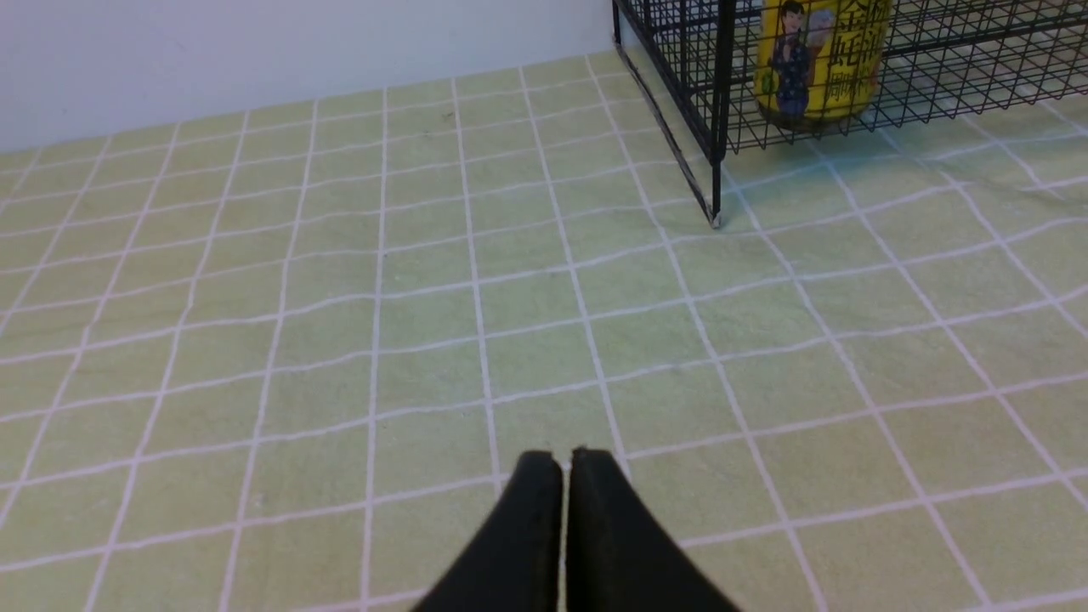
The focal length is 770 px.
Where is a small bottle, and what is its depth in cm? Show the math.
Position in the image: (821, 41)
Opposite edges: (757, 65), (879, 65)
Apparent span = 879 − 757 = 122 px
True span ≈ 6.1 cm
Depth = focal length × true span ÷ apparent span = 770 × 6.1 ÷ 122 = 38.5 cm
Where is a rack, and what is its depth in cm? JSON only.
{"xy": [980, 56], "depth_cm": 51.5}
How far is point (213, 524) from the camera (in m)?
0.294
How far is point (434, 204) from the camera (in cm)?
44.6
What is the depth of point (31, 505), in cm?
30.9
